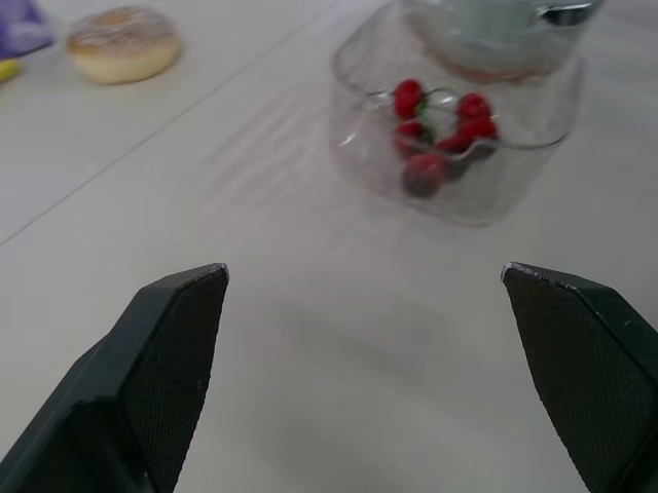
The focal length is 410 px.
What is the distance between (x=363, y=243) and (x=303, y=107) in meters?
0.15

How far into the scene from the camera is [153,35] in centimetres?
35.1

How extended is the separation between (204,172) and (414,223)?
0.516 feet

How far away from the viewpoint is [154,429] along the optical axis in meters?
0.06

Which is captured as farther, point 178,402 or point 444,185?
point 444,185

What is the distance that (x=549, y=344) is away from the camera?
0.08 metres

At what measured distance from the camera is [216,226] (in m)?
0.27

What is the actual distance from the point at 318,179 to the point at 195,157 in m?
0.10

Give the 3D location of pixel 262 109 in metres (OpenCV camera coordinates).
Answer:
(-0.060, -0.120, 0.347)

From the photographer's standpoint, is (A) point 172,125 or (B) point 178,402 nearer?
(B) point 178,402

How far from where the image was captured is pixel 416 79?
1.148ft

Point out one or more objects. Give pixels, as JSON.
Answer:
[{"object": "bowl", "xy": [513, 176]}]

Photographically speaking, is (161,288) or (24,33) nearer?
(161,288)

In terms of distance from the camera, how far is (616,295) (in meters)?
0.07

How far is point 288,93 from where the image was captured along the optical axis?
360 mm

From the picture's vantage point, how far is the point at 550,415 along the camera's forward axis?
8.2 centimetres

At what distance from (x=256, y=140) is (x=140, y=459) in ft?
0.95

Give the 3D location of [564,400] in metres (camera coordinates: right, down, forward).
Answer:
(0.044, 0.028, 0.076)
